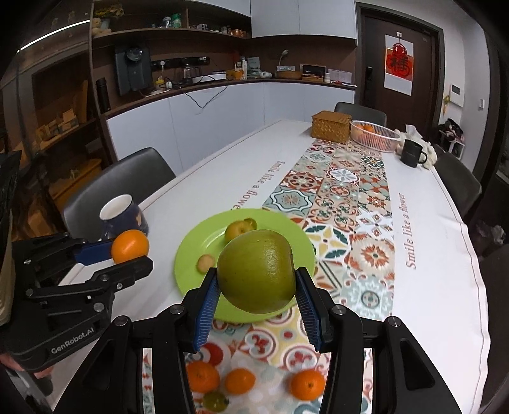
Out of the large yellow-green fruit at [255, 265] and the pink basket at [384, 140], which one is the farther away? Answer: The pink basket.
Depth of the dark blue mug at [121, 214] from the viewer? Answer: 28.5 cm.
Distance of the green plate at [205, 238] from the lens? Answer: 33.5 cm.
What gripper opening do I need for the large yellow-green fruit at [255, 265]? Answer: 4.1 cm.
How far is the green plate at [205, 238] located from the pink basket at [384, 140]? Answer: 77.3 cm.
